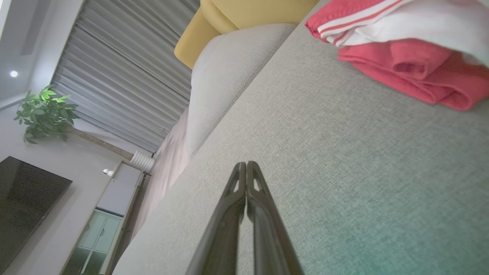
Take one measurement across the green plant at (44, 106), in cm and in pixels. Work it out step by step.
Physical span ≈ 69.6 cm
Edges: (43, 89), (47, 138)
Span in the image = √((47 - 43)² + (138 - 89)²) = 49 px
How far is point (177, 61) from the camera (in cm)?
316.4
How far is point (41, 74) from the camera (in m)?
2.771
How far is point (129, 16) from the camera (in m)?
2.715
